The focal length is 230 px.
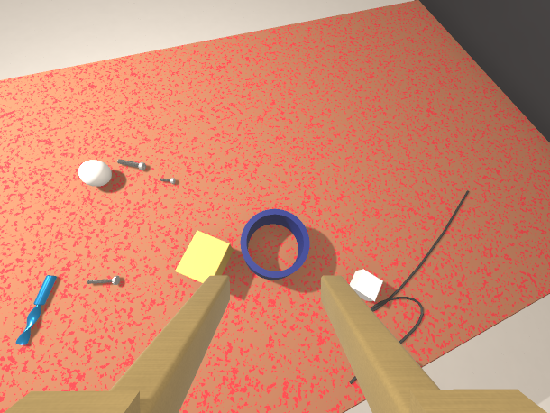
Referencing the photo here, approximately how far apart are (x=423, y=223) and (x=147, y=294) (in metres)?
0.434

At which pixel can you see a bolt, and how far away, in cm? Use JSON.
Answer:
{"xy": [114, 280], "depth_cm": 31.1}

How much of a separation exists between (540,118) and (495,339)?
90.0 centimetres

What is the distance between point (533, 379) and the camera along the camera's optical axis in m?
0.871

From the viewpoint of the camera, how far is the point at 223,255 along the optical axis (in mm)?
297

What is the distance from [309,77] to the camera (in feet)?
1.581

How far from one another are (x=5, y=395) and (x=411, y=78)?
32.12 inches

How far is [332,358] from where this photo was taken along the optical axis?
0.305 metres

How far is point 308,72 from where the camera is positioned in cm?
48.6

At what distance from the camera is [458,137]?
0.452 m

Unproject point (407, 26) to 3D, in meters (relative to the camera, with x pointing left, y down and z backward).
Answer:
(-0.321, -0.437, -0.563)

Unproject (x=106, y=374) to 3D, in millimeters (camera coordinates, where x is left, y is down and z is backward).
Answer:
(205, 205, -284)

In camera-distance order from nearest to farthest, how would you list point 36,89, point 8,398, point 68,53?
1. point 8,398
2. point 36,89
3. point 68,53

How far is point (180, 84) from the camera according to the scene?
17.81 inches

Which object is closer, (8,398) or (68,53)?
(8,398)

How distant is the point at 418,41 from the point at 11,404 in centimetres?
93.4

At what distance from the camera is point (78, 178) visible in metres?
0.370

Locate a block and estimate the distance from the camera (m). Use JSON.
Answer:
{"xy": [205, 257], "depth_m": 0.295}

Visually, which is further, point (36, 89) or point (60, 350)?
point (36, 89)
